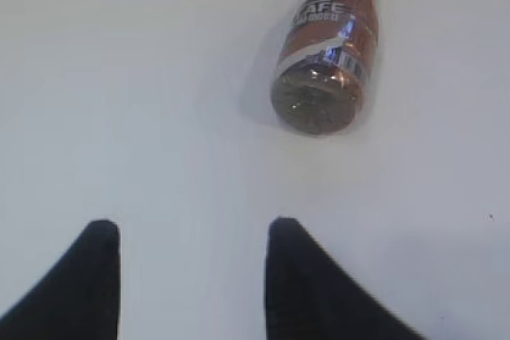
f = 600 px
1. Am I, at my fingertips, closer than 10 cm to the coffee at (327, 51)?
no
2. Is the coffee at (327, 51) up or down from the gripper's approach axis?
down
